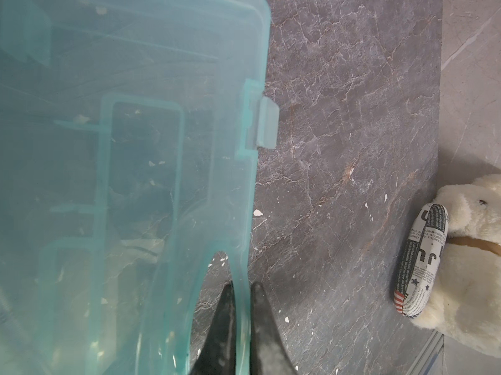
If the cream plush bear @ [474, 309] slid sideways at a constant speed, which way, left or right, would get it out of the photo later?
left
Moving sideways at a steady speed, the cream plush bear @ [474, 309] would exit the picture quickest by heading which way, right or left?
right
